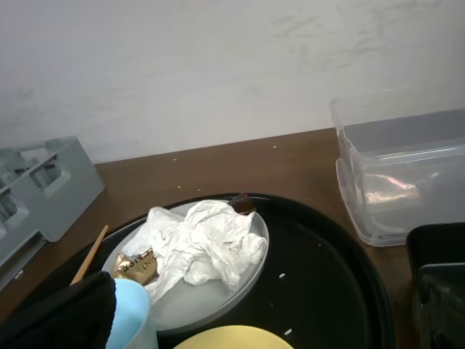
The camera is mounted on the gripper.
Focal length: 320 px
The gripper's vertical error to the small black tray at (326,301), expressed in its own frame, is 14.8 cm down.
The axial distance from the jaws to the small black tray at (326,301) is 13.4 cm.
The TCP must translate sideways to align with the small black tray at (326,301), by 5.6 cm right.
